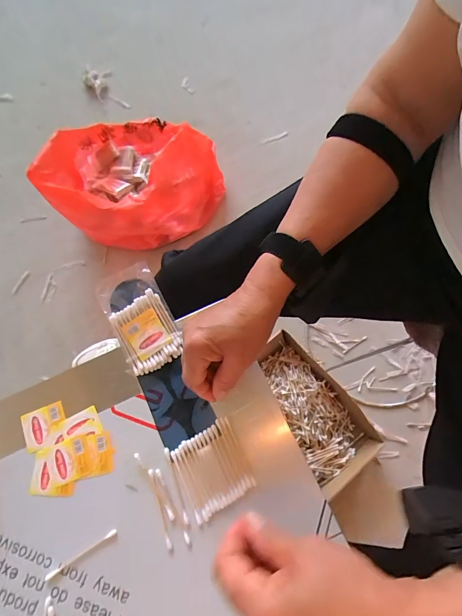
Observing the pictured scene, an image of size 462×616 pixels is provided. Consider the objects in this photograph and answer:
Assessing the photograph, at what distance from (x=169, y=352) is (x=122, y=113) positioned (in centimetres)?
104.4

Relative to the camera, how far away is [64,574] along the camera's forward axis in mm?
310

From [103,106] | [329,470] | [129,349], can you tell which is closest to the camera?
[129,349]

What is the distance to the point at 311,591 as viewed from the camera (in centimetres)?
19.8

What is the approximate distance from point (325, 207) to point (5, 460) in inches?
15.58

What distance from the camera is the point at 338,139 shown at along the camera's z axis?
28.7 cm

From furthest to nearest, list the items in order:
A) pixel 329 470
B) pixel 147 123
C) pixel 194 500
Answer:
pixel 147 123
pixel 329 470
pixel 194 500

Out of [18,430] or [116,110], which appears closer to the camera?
[18,430]

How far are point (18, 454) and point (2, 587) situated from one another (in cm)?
11.4

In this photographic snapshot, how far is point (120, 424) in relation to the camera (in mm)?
347

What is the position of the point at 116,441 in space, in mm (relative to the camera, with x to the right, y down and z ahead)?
(-117, 137, 342)

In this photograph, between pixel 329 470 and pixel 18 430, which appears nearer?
pixel 18 430

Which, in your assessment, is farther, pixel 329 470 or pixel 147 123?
pixel 147 123

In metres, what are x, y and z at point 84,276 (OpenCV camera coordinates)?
(-0.385, -0.084, 0.876)

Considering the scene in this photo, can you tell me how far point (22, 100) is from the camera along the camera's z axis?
42.34 inches

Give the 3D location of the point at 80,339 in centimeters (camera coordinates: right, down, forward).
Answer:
(-38.5, 8.1, 85.0)

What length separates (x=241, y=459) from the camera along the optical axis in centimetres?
33.6

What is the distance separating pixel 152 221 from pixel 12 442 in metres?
0.608

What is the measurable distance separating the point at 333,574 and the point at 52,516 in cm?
26.8

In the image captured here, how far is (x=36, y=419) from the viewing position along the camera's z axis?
0.348 m

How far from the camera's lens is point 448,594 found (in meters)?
0.194

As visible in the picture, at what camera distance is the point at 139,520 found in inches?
12.67

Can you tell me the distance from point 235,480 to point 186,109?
108.1 cm
